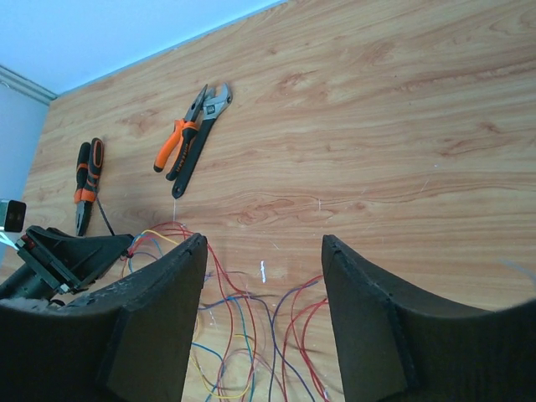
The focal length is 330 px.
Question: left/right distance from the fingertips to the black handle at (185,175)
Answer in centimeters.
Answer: left: 11.6 centimeters

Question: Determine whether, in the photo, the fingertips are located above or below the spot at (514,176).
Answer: below

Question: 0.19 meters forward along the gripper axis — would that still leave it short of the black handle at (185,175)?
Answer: yep

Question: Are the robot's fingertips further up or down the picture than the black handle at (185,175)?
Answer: down

